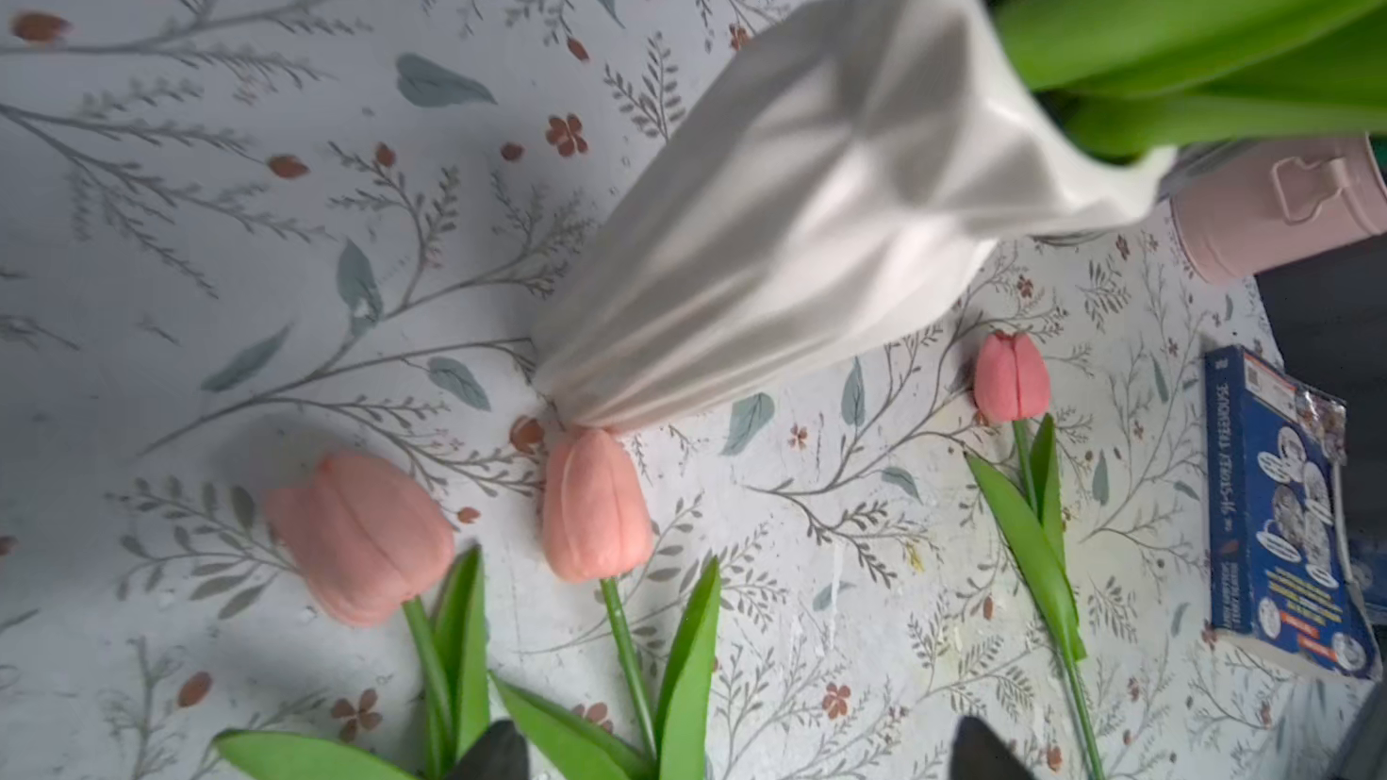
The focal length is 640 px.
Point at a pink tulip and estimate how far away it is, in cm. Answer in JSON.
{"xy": [364, 529], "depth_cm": 15.9}
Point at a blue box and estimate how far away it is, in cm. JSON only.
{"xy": [1288, 612], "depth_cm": 41.6}
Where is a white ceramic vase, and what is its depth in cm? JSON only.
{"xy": [866, 148], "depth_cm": 8.7}
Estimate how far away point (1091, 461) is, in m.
0.38
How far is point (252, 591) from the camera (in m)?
0.17
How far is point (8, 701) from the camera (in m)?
0.14
